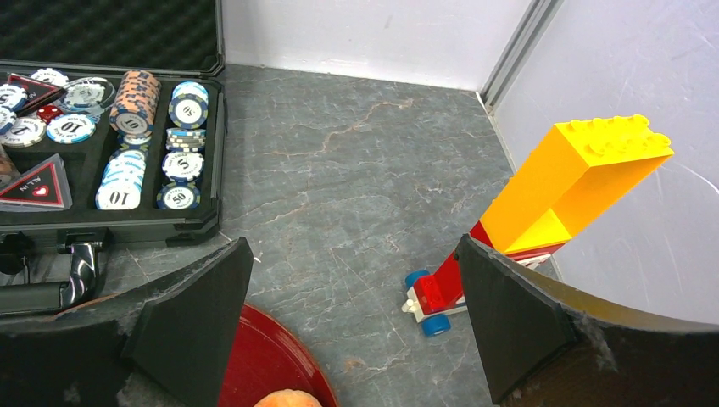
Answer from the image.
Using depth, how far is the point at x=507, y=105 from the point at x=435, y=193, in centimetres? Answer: 27.4 cm
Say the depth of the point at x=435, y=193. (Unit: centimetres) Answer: 47.6 cm
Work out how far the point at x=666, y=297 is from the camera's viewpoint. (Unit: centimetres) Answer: 35.9 cm
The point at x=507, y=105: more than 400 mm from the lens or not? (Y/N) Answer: Y
